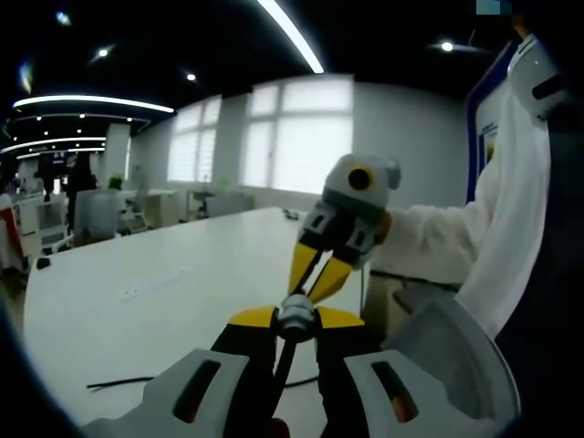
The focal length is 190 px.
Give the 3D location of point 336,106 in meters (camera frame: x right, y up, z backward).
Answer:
(0.554, 1.512, -2.204)

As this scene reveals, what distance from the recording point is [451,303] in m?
0.177

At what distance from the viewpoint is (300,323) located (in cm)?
9.2

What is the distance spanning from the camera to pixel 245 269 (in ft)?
2.279

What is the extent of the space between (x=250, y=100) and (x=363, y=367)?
3343 mm

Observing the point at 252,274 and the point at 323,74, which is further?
the point at 323,74

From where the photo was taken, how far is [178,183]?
11.549 ft

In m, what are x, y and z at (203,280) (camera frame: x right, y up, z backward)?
(-0.303, -0.202, -0.573)

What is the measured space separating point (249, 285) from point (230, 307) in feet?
0.438

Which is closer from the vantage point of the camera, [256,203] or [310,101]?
[310,101]

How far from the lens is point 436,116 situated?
1.695 metres

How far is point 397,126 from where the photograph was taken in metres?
1.951

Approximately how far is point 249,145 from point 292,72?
135.4 centimetres

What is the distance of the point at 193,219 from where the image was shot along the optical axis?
314.4cm

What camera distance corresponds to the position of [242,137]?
9.165ft

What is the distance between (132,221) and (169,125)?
2704 millimetres

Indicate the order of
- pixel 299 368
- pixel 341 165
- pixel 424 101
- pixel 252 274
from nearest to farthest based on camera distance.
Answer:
pixel 341 165
pixel 299 368
pixel 252 274
pixel 424 101

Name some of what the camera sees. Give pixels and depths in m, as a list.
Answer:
- gland (298, 318): 0.095 m
